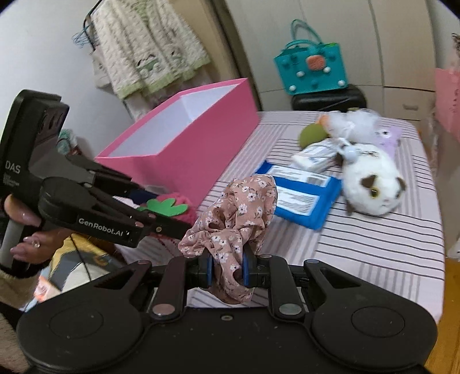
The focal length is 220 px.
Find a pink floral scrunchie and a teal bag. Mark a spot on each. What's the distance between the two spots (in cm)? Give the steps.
Pink floral scrunchie: pixel (238, 218), depth ~ 13.4 cm
Teal bag: pixel (313, 66), depth ~ 70.6 cm
Difference across the image ~ 66.1 cm
Depth difference = 70.6 - 13.4 = 57.2 cm
Distance = sqrt(difference across the image**2 + depth difference**2) = sqrt(66.1**2 + 57.2**2) = 87.4 cm
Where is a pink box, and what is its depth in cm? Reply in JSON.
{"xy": [181, 147], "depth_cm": 28.3}
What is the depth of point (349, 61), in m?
0.755
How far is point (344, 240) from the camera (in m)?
0.207
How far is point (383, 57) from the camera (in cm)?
64.4
